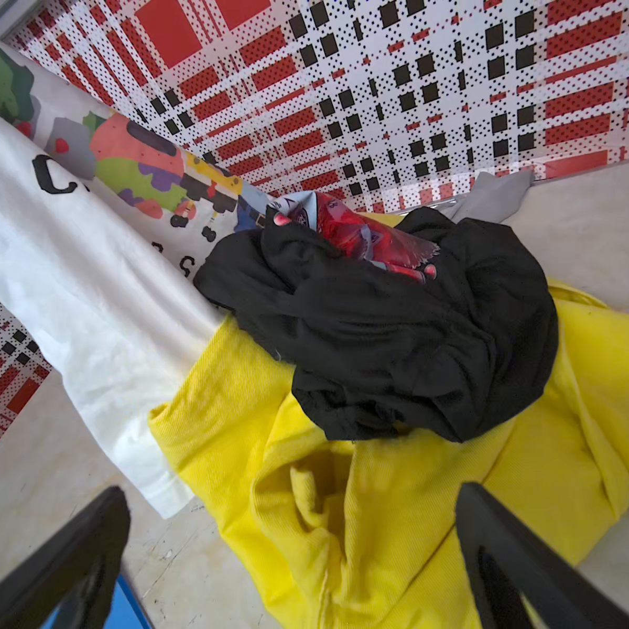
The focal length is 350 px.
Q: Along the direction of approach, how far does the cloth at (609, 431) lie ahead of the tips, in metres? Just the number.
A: 0.106
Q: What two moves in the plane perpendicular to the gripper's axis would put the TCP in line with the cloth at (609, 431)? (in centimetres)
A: right by 20.6, then down by 8.3
